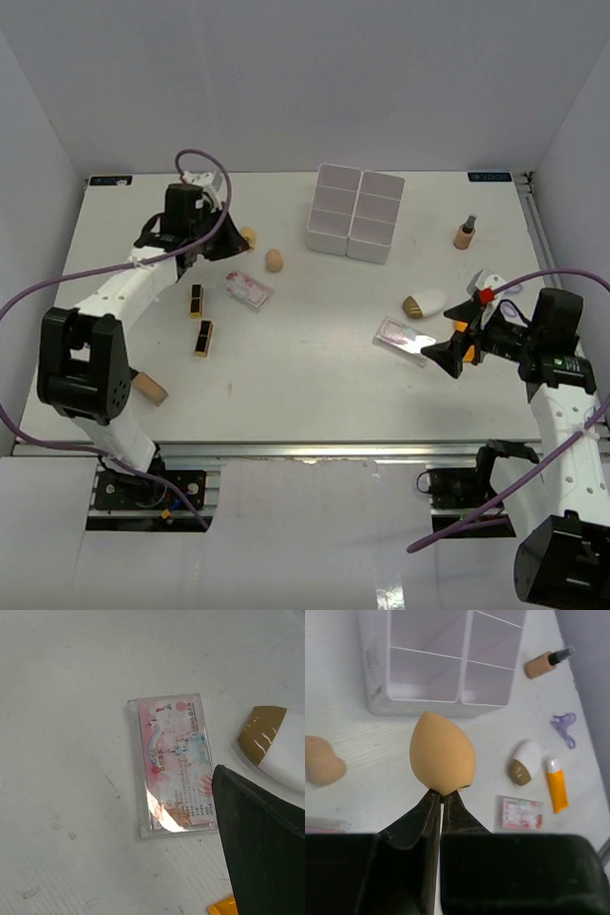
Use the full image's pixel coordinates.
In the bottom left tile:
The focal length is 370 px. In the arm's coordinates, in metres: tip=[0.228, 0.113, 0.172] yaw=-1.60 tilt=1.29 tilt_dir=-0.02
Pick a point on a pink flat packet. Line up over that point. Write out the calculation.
Pink flat packet: pixel (172, 767)
Where the gripper would land: (117, 834)
Gap right in the picture ~ 0.044 m
Gap up in the picture ~ 0.050 m
Picture right, in the arm's axes = (cos(yaw), sin(yaw)) = (cos(-1.60), sin(-1.60)) = (-0.029, -1.000)
Picture up, in the arm's axes = (-sin(yaw), cos(yaw)) = (1.000, -0.029)
Move = gap right * picture right + gap up * picture up = 0.044 * (-0.029, -1.000) + 0.050 * (1.000, -0.029) = (0.049, -0.045) m
Target = tip + move = (0.228, 0.113) + (0.049, -0.045) = (0.277, 0.068) m
Length of the move = sqrt(0.049**2 + (-0.045)**2) = 0.067 m
Lined up before the move (within 0.02 m)? 0.067 >= 0.02, so no
